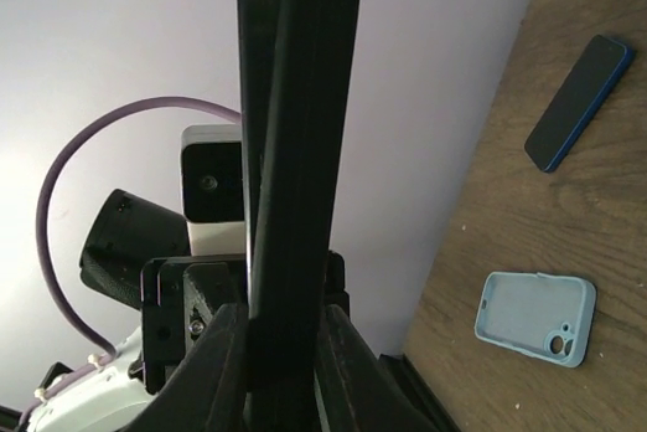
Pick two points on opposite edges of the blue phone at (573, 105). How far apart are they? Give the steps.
Physical size ≈ 14.8 cm
Edge pixels: (534, 163), (619, 39)
Apparent size = √((619 − 534)² + (163 − 39)²) = 150 px
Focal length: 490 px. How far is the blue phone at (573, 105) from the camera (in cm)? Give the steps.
Distance = focal length × physical size / apparent size = 490 × 14.8 / 150 = 48.3 cm
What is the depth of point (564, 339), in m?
0.417
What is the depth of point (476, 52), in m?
0.781
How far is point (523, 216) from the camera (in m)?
0.544
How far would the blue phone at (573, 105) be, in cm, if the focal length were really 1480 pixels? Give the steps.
Distance = focal length × physical size / apparent size = 1480 × 14.8 / 150 = 146.0 cm
